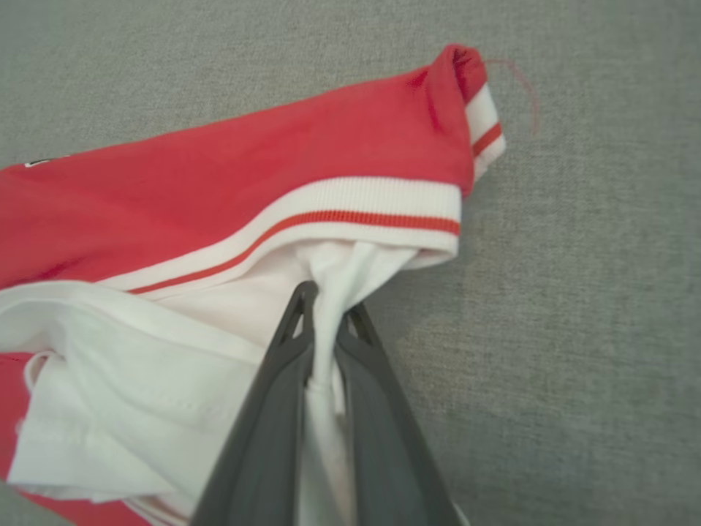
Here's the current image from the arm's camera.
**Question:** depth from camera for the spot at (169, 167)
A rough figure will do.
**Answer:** about 14 cm

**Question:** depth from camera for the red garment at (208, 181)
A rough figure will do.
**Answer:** about 14 cm

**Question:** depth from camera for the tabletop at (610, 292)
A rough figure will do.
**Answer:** about 11 cm

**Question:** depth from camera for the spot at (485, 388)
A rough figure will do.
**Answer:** about 11 cm

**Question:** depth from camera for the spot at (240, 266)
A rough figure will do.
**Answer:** about 12 cm

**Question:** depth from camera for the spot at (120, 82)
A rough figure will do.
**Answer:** about 19 cm

